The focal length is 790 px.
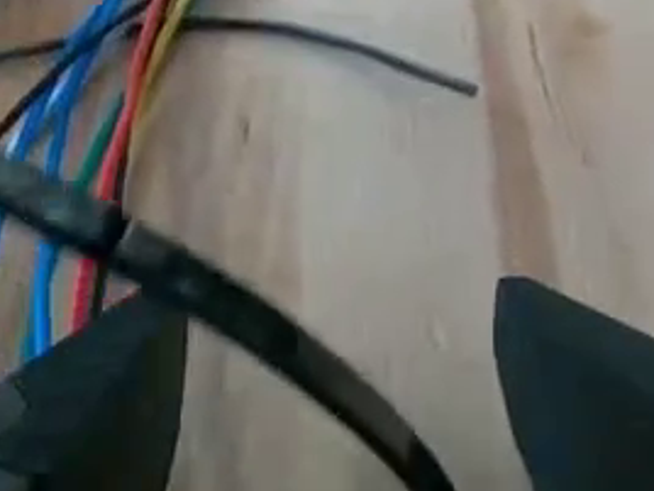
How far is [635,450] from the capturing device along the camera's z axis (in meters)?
0.077

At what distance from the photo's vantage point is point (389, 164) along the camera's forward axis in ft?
0.505

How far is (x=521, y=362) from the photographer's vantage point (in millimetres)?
100

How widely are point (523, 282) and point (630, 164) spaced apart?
0.204 feet

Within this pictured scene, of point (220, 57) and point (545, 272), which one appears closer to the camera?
point (545, 272)

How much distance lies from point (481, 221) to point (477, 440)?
0.041m

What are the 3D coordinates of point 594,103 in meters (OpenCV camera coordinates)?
(0.054, -0.029, 0.164)

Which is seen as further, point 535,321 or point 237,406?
point 237,406

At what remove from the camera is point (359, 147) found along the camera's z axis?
156mm

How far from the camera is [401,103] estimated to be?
0.536 ft

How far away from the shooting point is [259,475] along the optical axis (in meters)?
0.120

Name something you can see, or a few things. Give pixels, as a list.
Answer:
- black ziptie (284, 340)
- cables (54, 140)

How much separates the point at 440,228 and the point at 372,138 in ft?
0.081

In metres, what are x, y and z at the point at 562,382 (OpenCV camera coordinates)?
(0.025, 0.015, 0.089)

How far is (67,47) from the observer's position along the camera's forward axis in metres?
0.169

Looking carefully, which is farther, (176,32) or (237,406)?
(176,32)

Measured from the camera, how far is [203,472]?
0.395ft
